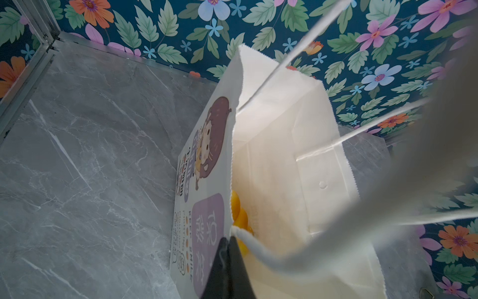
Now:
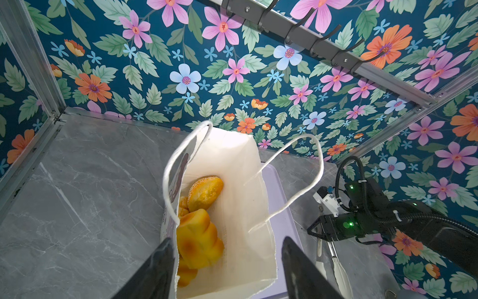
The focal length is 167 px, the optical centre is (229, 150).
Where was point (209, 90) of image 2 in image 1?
[244, 18]
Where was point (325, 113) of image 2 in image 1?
[400, 67]
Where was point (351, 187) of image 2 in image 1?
moved
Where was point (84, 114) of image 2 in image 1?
[82, 43]
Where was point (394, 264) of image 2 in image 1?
[433, 260]
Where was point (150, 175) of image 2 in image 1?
[163, 129]
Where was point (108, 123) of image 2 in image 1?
[112, 58]
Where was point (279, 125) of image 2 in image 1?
[329, 81]
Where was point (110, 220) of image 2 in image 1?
[115, 178]
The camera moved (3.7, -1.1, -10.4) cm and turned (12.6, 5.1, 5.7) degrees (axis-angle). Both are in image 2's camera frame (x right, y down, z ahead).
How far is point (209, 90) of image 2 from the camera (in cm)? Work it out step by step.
In image 1: (244, 18)
Lens distortion: small, but non-square pixels can throw off triangulation
Depth by eye ≈ 52.1 cm
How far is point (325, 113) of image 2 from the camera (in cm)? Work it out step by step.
In image 1: (400, 67)
Lens distortion: small, but non-square pixels can throw off triangulation
Depth by eye ≈ 63.5 cm
